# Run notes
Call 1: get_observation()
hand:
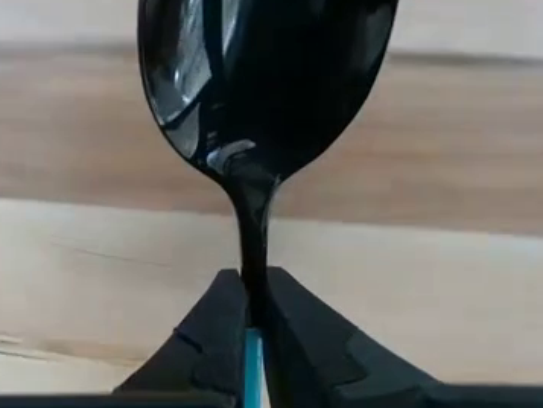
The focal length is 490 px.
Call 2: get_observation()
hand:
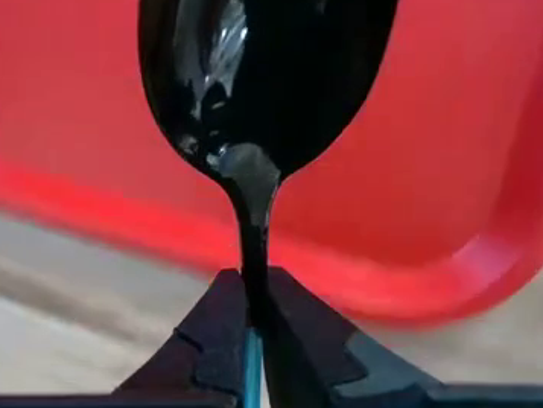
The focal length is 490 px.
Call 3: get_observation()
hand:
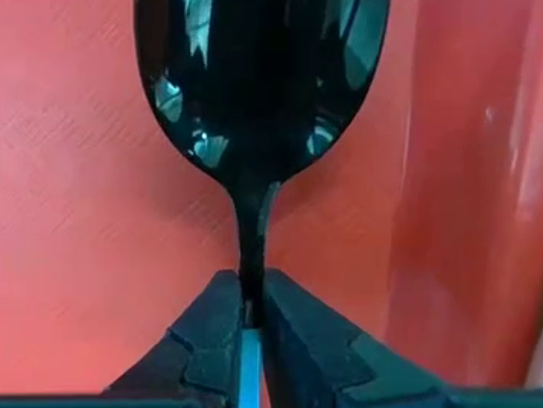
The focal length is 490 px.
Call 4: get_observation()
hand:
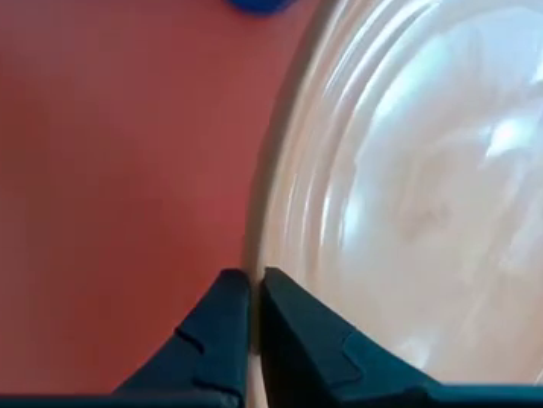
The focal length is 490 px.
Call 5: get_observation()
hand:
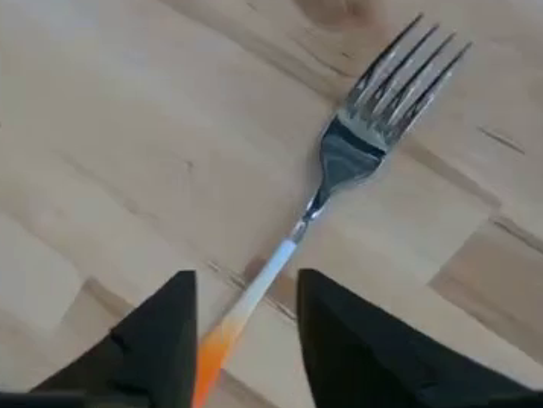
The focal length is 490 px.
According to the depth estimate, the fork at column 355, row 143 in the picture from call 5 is 20 centimetres from the camera.
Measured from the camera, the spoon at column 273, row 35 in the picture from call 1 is 9 centimetres away.
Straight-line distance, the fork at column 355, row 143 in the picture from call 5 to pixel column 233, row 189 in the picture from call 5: 5 centimetres.
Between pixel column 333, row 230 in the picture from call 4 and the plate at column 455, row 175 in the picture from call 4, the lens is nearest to pixel column 333, row 230 in the picture from call 4.
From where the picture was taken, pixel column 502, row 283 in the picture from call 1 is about 15 centimetres away.
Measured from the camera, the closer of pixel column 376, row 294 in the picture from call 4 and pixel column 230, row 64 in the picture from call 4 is pixel column 376, row 294 in the picture from call 4.
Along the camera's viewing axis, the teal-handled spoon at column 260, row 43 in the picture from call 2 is 9 centimetres out.
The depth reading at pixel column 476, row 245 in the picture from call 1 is 14 centimetres.
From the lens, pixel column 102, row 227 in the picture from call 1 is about 14 centimetres away.
